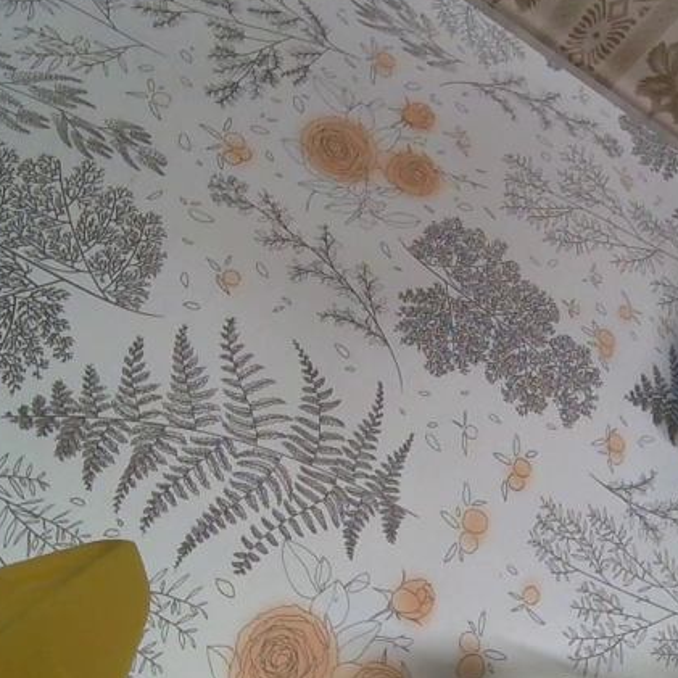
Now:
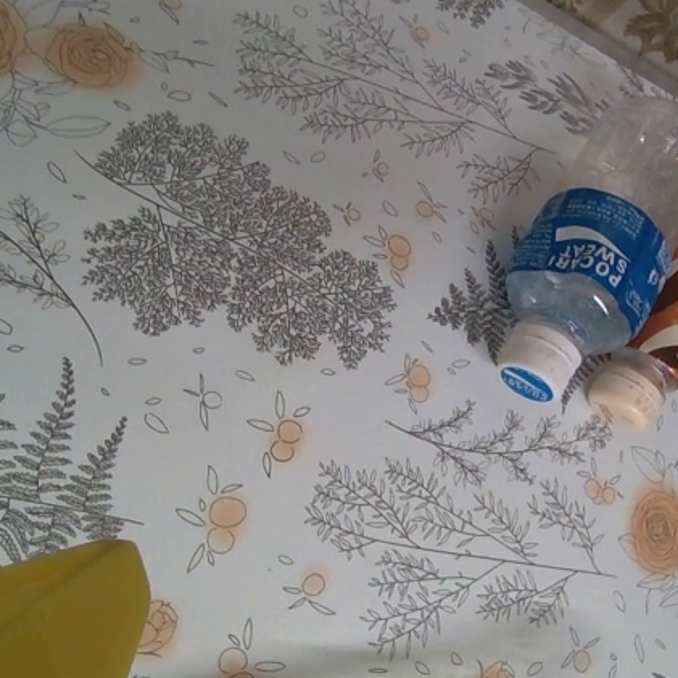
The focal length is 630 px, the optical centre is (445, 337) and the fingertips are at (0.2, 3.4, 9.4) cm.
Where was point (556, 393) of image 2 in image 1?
out of view
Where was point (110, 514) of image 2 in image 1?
[397, 504]
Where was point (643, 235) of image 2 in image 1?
out of view
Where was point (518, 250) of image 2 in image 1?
out of view
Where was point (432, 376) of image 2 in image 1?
[626, 444]
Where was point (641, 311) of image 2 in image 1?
out of view
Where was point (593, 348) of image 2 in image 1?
out of view
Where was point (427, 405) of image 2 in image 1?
[621, 467]
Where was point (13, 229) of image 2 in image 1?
[356, 285]
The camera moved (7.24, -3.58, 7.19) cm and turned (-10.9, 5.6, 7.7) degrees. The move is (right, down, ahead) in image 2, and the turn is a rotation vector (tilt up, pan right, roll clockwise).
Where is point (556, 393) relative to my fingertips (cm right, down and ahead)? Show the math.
In image 1: out of view, so can't triangulate
Estimated depth ≈ 25.9 cm
Right of the camera = (x − centre x) × depth / focal length = (556 − 445) × 25.9 / 630 = 4.6 cm
Down from the camera = (y − centre y) × depth / focal length = (393 − 337) × 25.9 / 630 = 2.3 cm
From the fingertips = (right, down, depth) − fingertips = (4.6, 2.3, 25.9) − (0.2, 3.4, 9.4) = (4.4, -1.1, 16.5) cm
Between the fingers? no
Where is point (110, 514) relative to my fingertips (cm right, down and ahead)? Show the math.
In image 1: (397, 504)
Lens distortion: small
Corrected for the turn = (397, 504) rotated by (10.9, -5.6, -7.7) degrees = (351, 391)
Parallax in x = 351 − 110 = 241 px
Pixels from centre = 351 − 445 = -94 px
Depth = (focal length × move right − pixels from centre × move ahead) / parallax = (630 × 7.24 − (-94) × 7.19) / 241 = (4561.2 − (-675.86)) / 241 = 5237.06 / 241 = 21.7 cm
Right of the camera ≈ -11.7 cm
Down from the camera ≈ 6.2 cm
From the fingertips = (right, down, depth) − fingertips = (-11.7, 6.2, 21.7) − (0.2, 3.4, 9.4) = (-11.9, 2.8, 12.3) cm
Between the fingers? no
